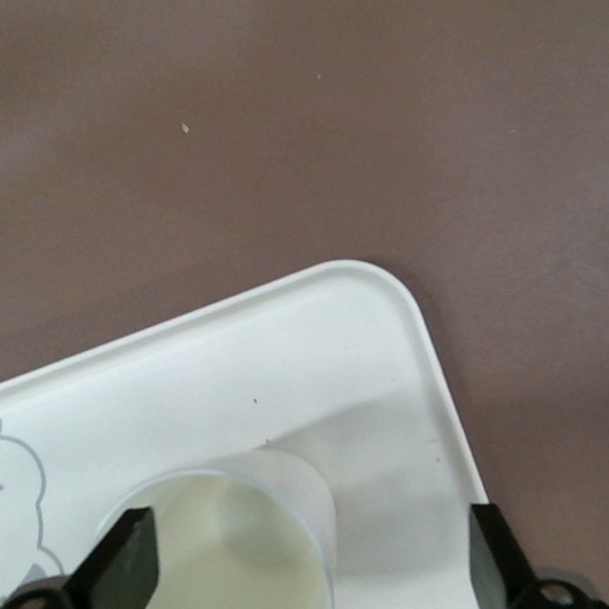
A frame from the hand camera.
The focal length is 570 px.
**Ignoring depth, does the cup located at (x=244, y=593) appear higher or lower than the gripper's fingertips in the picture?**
In the picture, the cup located at (x=244, y=593) appears lower than the gripper's fingertips.

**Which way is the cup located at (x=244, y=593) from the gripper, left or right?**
Relative to the gripper, the cup located at (x=244, y=593) is on the left.

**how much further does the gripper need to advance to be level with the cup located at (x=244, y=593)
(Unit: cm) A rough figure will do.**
For the fingertips to be even with the cup located at (x=244, y=593), the arm must advance 6 cm.

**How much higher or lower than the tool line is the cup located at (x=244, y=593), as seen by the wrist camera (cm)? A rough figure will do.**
To line the gripper up with the cup located at (x=244, y=593) in its own frame, it must move 6 cm down.

